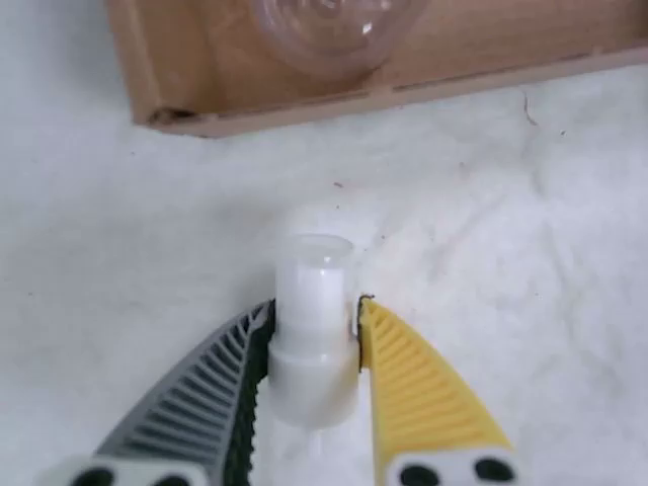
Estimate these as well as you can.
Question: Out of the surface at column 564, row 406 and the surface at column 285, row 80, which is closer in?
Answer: The surface at column 285, row 80.

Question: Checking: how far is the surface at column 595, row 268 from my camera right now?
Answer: 0.148m.

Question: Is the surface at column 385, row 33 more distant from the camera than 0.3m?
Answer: No.

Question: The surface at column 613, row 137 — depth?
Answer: 0.143m.

